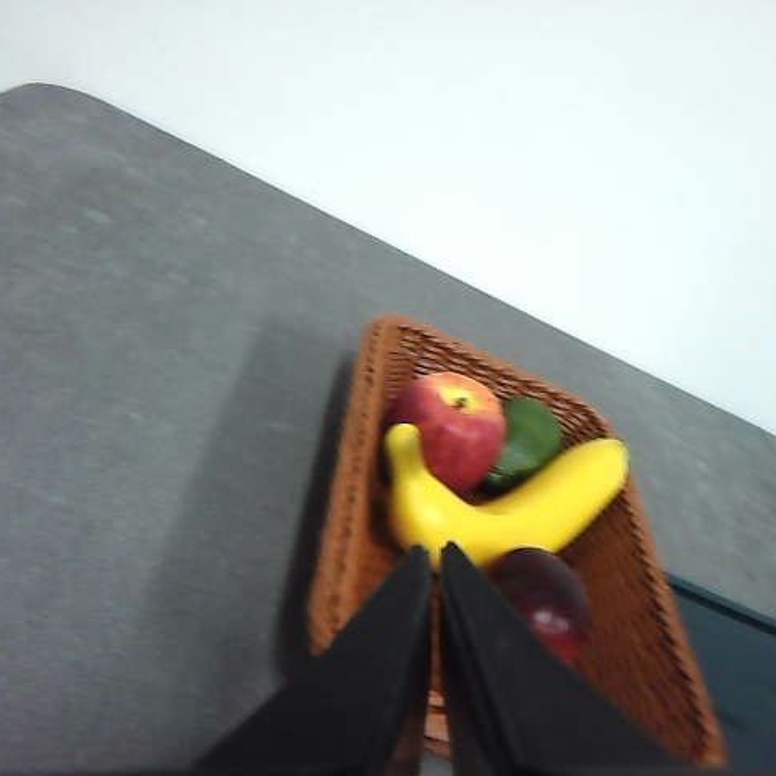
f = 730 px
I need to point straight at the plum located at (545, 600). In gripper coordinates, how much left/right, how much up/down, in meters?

Go 0.049 m right and 0.136 m down.

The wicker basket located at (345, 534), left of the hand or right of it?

Left, as far as I can tell.

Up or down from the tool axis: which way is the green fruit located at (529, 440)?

Move the gripper down.

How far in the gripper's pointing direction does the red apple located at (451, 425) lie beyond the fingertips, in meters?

0.261 m.

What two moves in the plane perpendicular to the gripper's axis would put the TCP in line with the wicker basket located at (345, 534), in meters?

You'd move 0.039 m left and 0.095 m down.

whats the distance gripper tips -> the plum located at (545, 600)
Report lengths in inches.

That's about 8.9 in.

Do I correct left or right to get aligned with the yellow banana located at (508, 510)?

Right, as far as I can tell.

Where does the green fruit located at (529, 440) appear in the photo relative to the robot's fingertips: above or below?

The green fruit located at (529, 440) appears above the robot's fingertips in the photo.

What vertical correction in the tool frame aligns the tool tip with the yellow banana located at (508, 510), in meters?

It's 0.130 m down in the gripper's frame.

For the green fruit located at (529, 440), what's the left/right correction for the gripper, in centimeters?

From here, 5.8 cm right.

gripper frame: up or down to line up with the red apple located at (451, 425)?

Move down.

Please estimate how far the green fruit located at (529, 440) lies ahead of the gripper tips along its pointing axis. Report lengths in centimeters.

About 31.4 cm along the axis.

